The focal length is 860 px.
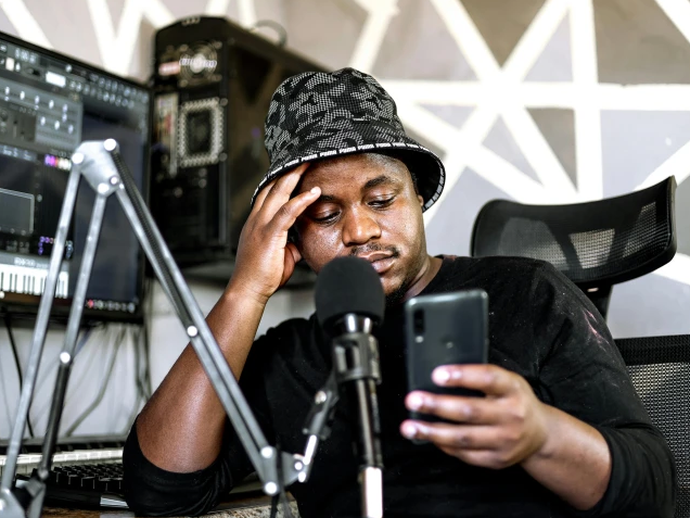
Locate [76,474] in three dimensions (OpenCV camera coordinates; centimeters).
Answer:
(-42, 34, 136)

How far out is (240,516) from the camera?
51.1 inches

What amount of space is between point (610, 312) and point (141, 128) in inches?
52.3

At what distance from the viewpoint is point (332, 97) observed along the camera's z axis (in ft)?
4.60

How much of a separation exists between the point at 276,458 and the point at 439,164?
77 cm

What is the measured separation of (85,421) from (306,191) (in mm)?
1009

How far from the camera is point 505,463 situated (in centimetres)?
85

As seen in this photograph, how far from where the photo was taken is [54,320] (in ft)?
6.20

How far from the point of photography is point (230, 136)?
2177mm

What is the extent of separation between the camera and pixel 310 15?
2.92 meters

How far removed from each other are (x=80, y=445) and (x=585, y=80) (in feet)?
5.52

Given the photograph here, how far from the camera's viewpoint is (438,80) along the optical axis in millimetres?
2675

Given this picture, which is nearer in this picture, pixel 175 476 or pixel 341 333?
pixel 341 333

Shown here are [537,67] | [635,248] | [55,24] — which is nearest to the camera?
[635,248]

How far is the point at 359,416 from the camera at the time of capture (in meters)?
0.74

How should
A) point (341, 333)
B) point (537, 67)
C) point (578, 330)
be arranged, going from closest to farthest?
point (341, 333)
point (578, 330)
point (537, 67)

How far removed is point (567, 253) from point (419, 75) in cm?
123

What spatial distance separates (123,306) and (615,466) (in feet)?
4.15

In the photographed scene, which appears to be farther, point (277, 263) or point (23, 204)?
point (23, 204)

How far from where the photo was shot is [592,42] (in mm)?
2460

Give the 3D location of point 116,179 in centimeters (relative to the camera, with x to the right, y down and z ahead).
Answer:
(-23, -8, 87)

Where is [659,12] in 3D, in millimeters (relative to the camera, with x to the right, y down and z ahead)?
(870, -682, 2384)
